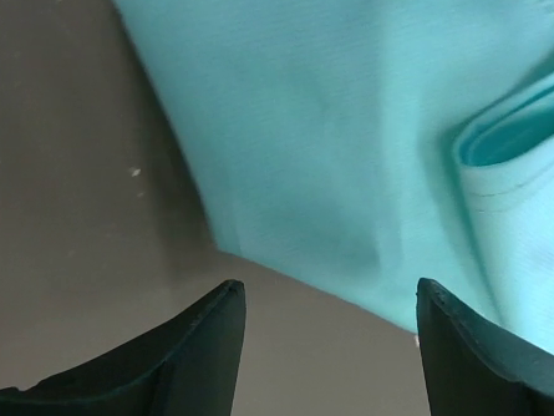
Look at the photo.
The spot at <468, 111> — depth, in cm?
14.2

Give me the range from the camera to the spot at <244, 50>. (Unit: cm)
12.6

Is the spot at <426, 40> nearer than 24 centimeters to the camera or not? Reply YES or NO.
YES

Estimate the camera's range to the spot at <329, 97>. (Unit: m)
0.134

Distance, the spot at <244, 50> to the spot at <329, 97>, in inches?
1.0

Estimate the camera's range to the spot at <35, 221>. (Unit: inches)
5.4

